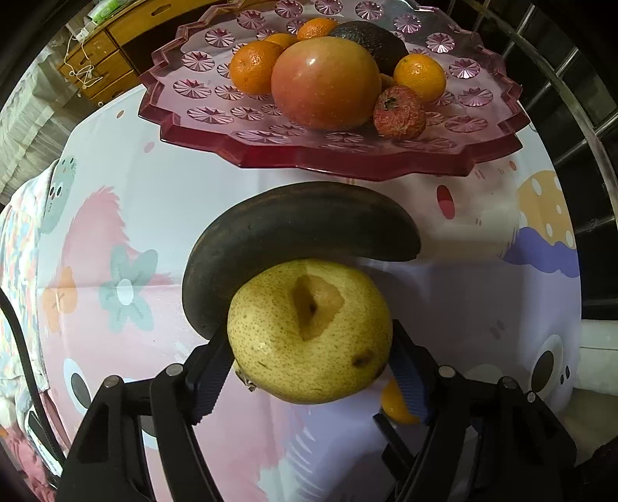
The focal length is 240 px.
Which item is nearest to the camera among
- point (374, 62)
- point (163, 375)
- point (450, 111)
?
point (163, 375)

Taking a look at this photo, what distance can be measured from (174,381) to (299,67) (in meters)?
0.151

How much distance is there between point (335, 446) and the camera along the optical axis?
0.404ft

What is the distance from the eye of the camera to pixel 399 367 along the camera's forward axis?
89 millimetres

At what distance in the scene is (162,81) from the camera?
10.1 centimetres

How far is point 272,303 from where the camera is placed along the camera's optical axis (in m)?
0.086

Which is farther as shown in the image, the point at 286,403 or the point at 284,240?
the point at 286,403

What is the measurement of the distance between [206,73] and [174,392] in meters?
0.207

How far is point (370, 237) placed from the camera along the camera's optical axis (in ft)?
0.307

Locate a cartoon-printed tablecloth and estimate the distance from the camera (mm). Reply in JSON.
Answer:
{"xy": [128, 216], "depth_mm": 155}

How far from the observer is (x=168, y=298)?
143 millimetres

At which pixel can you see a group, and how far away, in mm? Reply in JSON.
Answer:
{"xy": [256, 66], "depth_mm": 116}

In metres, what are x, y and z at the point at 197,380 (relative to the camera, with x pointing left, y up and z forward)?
(0.039, -0.042, 0.070)

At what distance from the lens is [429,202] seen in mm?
143

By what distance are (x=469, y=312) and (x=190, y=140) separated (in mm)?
186

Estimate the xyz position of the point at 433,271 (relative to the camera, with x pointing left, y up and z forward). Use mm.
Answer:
(-80, -6, 136)

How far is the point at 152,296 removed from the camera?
0.472 ft

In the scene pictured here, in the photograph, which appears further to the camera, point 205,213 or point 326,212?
point 205,213

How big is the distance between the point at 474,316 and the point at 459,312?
14 millimetres
